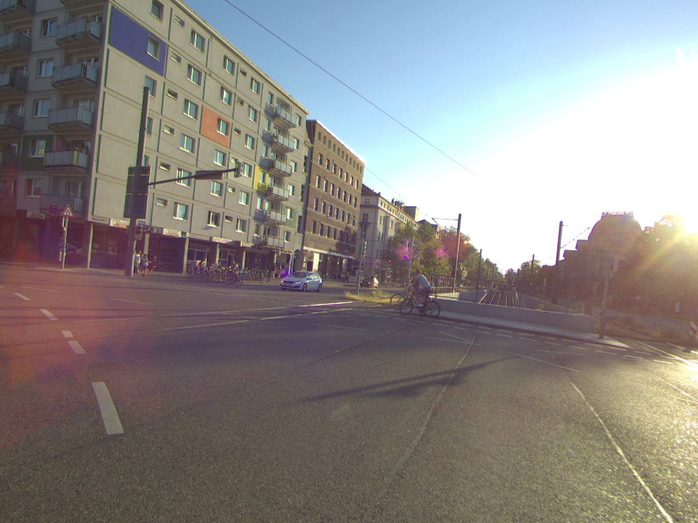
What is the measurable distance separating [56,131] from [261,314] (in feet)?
89.5

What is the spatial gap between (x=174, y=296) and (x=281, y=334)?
6912 millimetres

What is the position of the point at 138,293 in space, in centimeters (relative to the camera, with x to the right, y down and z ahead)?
(-677, 98, 1350)

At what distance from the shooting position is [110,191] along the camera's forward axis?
2970 cm

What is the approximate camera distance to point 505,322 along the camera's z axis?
17.1m

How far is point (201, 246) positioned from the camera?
140ft

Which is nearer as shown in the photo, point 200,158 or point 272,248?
point 200,158

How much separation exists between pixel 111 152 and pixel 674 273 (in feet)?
307

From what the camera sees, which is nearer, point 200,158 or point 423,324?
point 423,324

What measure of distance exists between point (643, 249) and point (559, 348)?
3365 inches

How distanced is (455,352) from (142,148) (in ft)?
101

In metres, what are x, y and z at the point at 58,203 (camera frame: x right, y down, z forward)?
(-19.02, -3.67, 27.47)

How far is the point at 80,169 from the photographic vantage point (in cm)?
2804

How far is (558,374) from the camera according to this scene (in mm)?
8038

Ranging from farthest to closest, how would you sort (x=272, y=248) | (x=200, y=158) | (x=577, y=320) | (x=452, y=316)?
(x=272, y=248), (x=200, y=158), (x=577, y=320), (x=452, y=316)

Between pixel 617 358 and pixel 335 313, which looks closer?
pixel 617 358

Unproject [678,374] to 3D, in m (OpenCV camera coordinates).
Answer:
(7.45, 2.47, 10.02)

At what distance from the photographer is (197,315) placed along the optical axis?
33.0 ft

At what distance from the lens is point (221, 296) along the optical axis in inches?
629

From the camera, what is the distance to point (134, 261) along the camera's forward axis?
27.3m

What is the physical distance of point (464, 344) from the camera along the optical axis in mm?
10323

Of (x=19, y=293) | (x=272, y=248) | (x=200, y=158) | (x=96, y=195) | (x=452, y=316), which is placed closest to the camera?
(x=19, y=293)

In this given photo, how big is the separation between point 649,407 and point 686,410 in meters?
0.59
